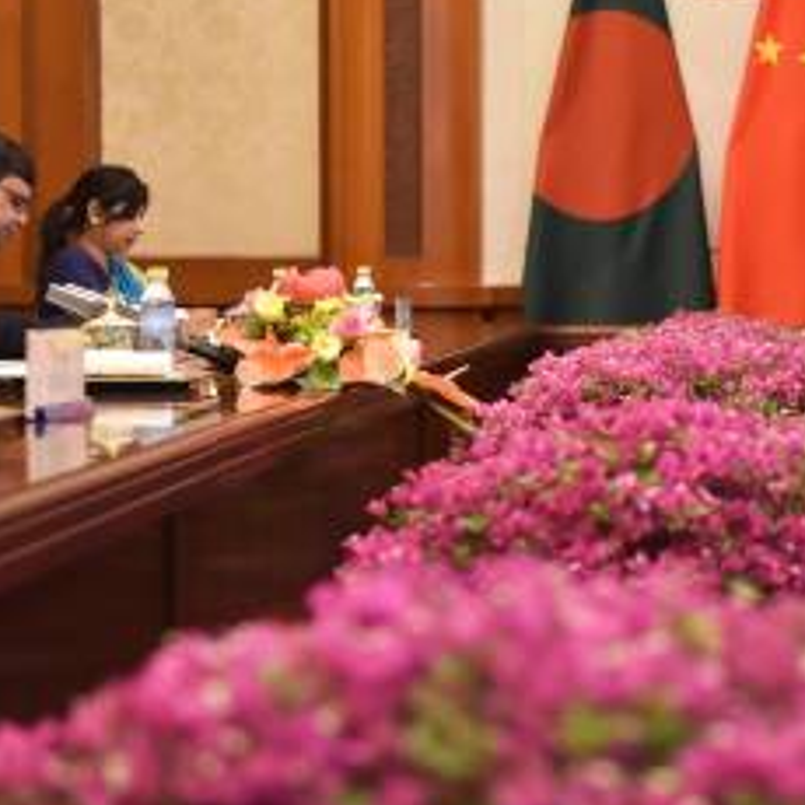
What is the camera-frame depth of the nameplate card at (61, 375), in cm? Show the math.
Edge pixels: (57, 327), (57, 420)
True size parallel to the image plane ≈ 11.5 cm
Size in pixels = 420 − 327 = 93 px
Focal length ≈ 2230 px
Depth = focal length × true size ÷ size in pixels = 2230 × 11.5 ÷ 93 = 275.8 cm
